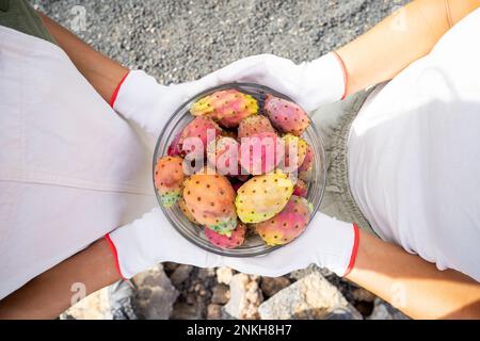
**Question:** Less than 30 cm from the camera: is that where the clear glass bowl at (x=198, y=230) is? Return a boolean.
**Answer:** false

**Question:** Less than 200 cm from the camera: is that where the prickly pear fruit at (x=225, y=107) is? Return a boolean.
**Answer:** true

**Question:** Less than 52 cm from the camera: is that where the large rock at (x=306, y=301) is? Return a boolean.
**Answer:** false

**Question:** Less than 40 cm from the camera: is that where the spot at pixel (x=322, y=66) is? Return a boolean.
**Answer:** false

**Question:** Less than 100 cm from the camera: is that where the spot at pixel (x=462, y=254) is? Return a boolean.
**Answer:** true

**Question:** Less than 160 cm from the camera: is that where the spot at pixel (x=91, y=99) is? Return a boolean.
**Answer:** true

